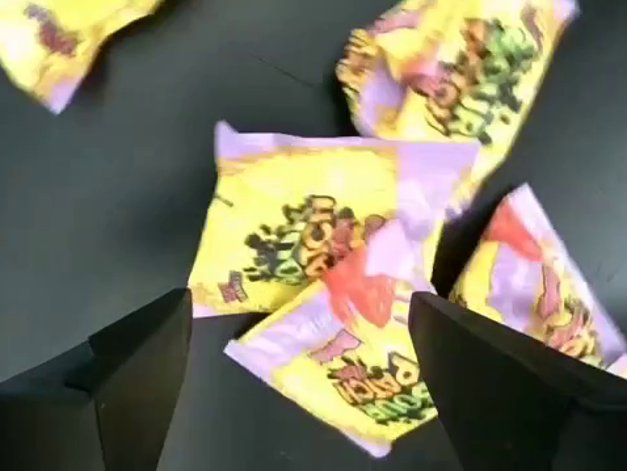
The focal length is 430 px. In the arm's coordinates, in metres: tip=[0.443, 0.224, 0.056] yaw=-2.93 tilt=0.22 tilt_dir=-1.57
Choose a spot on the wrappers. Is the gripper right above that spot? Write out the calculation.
Wrappers: pixel (319, 248)
Where the gripper would land: (291, 287)
Error right in the image ≈ 0.009 m
Error up in the image ≈ 0.012 m
Image right, in the arm's axes = (cos(yaw), sin(yaw)) = (cos(-2.93), sin(-2.93)) = (-0.978, -0.210)
Image up, in the arm's axes = (-sin(yaw), cos(yaw)) = (0.210, -0.978)
Move = error right × image right + error up × image up = 0.009 × (-0.978, -0.210) + 0.012 × (0.210, -0.978) = (-0.006, -0.014) m
Target = tip + move = (0.443, 0.224) + (-0.006, -0.014) = (0.437, 0.210) m
Distance to move = √((-0.006)² + (-0.014)²) = 0.015 m
Lined up (within 0.02 m)? 0.015 < 0.02, so yes
